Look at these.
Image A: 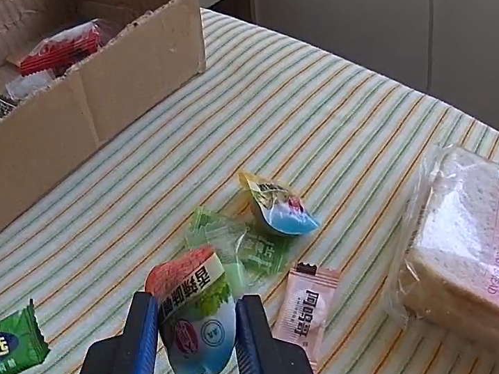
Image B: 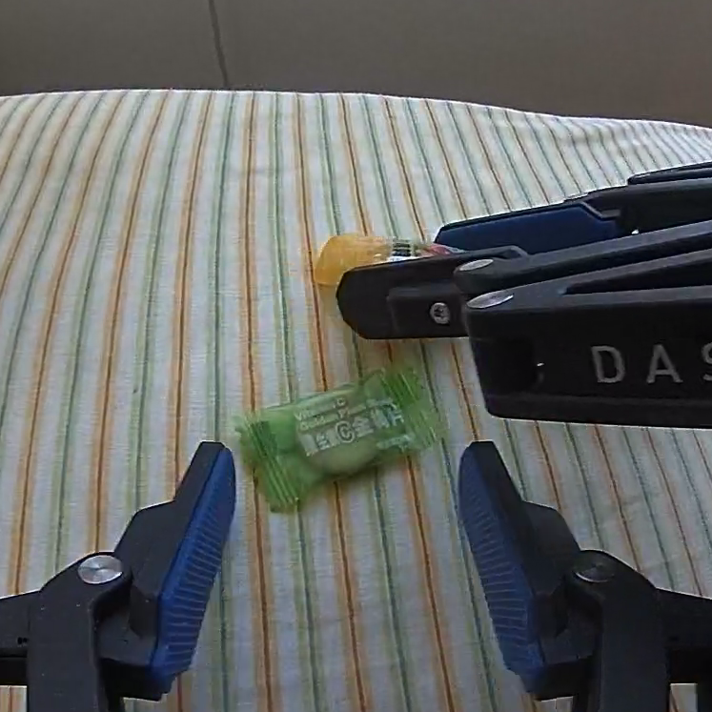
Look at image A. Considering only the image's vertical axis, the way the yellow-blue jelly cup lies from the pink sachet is up.
